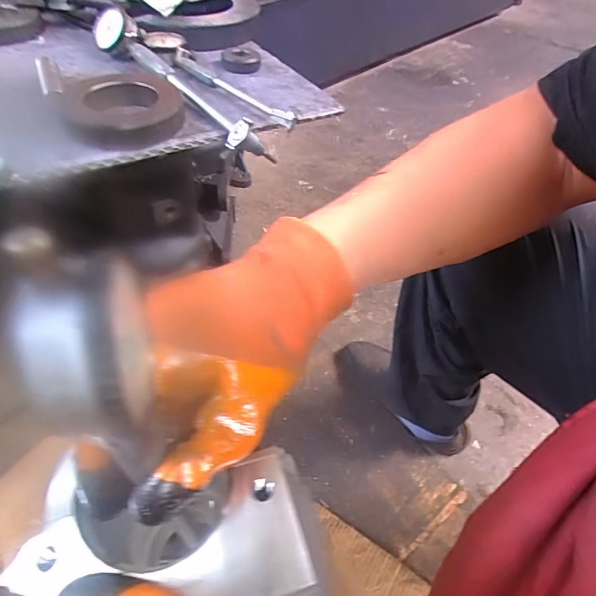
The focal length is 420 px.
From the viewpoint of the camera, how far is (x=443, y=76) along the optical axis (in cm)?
183.0

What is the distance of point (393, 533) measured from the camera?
0.627 m

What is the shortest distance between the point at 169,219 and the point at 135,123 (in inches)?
6.27

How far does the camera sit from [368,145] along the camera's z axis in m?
1.460

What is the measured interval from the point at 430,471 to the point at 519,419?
0.703 feet

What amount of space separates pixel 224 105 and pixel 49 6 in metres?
0.342

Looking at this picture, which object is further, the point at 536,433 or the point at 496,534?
the point at 536,433

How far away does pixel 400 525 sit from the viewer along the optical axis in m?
0.637

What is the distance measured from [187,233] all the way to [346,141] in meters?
0.994

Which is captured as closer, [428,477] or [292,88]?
[292,88]

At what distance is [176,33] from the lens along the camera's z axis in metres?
0.556

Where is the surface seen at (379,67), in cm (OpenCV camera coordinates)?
(34.5, -97.6, 179.7)

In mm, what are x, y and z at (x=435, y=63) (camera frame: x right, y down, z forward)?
(603, -1031, 1879)

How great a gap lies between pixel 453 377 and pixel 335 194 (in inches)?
31.58

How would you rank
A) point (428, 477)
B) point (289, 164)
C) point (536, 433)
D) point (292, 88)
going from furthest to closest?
point (289, 164) > point (536, 433) > point (428, 477) > point (292, 88)

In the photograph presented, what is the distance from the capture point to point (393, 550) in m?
0.611

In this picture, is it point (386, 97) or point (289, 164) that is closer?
point (289, 164)

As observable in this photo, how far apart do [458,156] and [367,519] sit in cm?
56.1

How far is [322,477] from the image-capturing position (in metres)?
0.669

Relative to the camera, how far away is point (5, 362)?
30.85 inches

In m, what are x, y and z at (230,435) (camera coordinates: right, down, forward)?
(-0.031, 0.063, 0.191)

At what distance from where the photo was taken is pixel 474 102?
177.7cm

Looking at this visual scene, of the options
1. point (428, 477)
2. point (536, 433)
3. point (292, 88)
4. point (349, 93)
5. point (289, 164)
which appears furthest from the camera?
point (349, 93)
